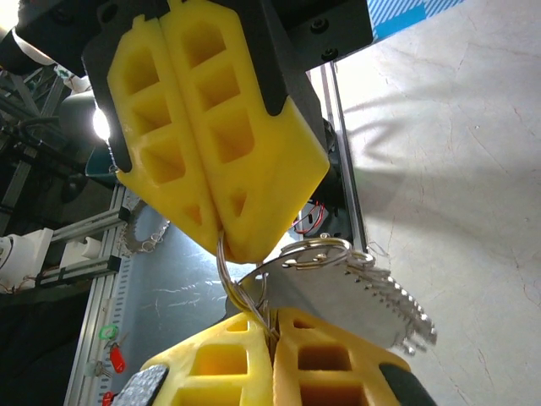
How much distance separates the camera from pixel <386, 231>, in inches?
17.1 in, roughly.

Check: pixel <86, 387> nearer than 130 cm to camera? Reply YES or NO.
YES

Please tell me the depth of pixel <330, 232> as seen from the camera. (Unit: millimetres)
Somewhere near 470 mm.

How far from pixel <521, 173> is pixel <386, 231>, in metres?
Around 0.164 m, point to point.

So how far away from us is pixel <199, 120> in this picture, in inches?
Looks like 3.1 in.

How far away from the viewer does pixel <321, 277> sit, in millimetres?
Close to 100 mm.

